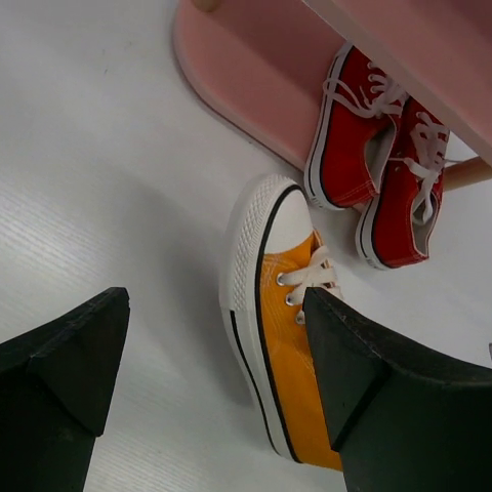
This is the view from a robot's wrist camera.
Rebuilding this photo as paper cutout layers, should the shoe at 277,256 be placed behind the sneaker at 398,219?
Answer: No
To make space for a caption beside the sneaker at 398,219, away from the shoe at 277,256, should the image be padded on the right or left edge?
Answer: Right
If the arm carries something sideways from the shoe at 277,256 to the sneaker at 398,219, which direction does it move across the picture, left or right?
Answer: Right
